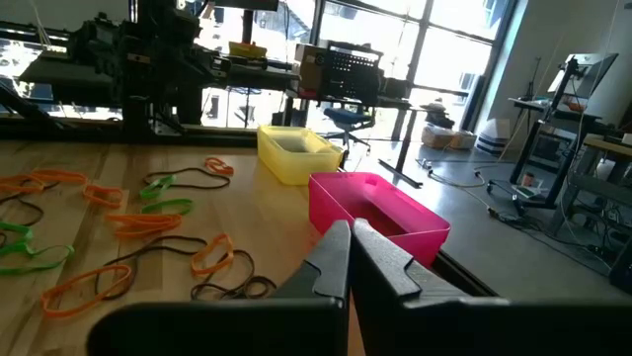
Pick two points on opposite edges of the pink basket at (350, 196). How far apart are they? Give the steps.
Actual size ≈ 19.2 cm
Edge pixels: (309, 191), (446, 235)
Size in the image = √((446 − 309)² + (235 − 191)²) = 144 px
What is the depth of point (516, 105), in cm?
309.2
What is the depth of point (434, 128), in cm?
457.0
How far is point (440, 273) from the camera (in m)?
0.411
